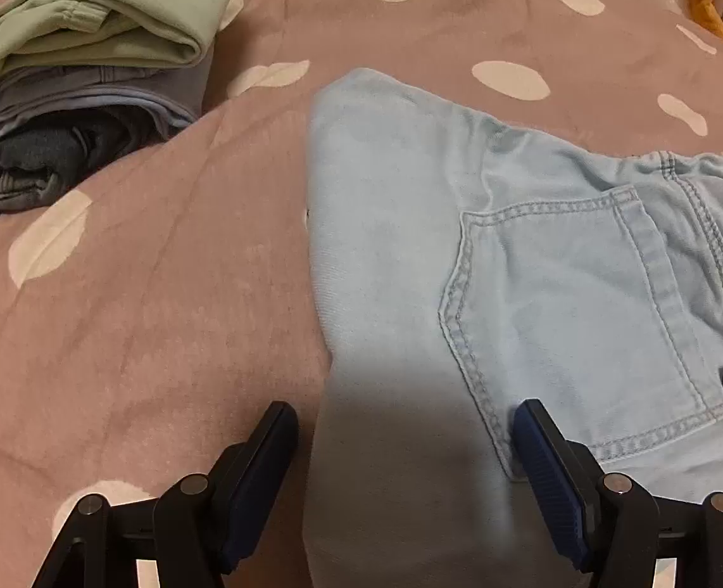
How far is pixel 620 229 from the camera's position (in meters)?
0.134

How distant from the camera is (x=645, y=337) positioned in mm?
114

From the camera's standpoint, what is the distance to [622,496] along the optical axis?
2.32 inches

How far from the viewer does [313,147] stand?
13.5 centimetres

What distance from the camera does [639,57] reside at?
0.274 meters

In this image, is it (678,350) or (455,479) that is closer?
(455,479)

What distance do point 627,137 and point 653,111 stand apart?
8.6 centimetres

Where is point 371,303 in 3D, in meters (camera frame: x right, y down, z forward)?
(0.003, 0.003, 0.105)

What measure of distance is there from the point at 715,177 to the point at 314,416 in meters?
0.199

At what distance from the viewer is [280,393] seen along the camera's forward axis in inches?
4.96

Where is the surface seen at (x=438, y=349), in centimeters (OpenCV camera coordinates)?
(2.1, 1.5, 10.3)

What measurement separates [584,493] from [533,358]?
0.187ft

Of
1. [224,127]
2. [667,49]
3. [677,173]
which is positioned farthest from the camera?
[667,49]

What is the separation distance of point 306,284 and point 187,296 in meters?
0.051

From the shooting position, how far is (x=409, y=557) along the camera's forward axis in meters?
0.076

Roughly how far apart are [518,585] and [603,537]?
0.033 metres

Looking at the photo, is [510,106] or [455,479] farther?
[510,106]

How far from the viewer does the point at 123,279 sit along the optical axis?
0.511 ft

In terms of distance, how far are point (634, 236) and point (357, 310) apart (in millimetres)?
120

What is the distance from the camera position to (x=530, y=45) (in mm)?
283

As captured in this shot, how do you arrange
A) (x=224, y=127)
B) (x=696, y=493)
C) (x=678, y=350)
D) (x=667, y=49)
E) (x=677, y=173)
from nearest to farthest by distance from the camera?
(x=696, y=493) → (x=678, y=350) → (x=677, y=173) → (x=224, y=127) → (x=667, y=49)

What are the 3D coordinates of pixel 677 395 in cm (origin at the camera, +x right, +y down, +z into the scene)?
(10.8, 3.5, 9.9)

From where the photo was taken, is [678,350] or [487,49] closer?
[678,350]
